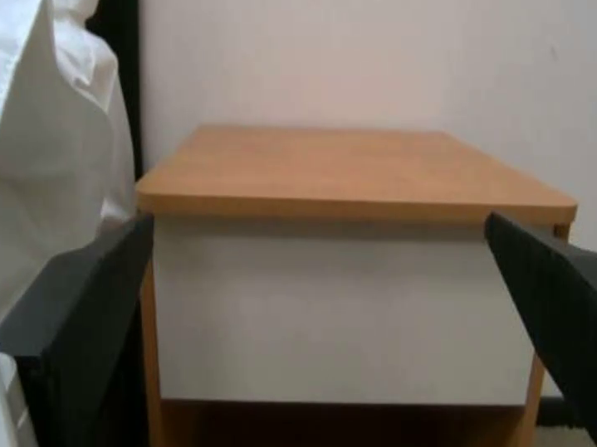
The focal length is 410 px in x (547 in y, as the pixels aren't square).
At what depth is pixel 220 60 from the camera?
2.108 ft

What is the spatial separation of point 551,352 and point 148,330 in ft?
1.15

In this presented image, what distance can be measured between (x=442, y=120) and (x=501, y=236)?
0.60 m

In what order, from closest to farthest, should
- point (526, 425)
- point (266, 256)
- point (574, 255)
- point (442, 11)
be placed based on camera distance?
point (574, 255) → point (266, 256) → point (526, 425) → point (442, 11)

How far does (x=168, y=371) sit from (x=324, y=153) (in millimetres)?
251

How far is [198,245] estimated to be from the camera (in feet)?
1.17

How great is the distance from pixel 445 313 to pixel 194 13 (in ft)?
1.62

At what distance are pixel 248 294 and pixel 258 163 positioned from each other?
0.12m

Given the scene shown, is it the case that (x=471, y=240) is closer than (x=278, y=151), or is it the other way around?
(x=471, y=240)

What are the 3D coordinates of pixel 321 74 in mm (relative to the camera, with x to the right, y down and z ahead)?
(37, -180, 655)

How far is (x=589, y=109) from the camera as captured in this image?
68.5cm

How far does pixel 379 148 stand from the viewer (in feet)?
1.74

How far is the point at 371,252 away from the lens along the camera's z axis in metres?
0.36

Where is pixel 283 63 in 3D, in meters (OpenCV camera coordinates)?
(-0.024, -0.192, 0.648)

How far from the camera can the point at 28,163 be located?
0.597 ft

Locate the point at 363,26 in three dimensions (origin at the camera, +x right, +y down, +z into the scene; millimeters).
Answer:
(101, -232, 641)

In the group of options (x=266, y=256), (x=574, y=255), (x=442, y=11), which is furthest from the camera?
(x=442, y=11)

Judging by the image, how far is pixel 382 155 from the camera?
1.602 ft

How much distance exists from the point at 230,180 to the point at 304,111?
0.32 meters

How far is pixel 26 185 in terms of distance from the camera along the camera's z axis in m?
0.19

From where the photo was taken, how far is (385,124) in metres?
0.67

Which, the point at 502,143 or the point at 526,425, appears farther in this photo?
the point at 502,143

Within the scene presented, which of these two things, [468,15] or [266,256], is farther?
[468,15]
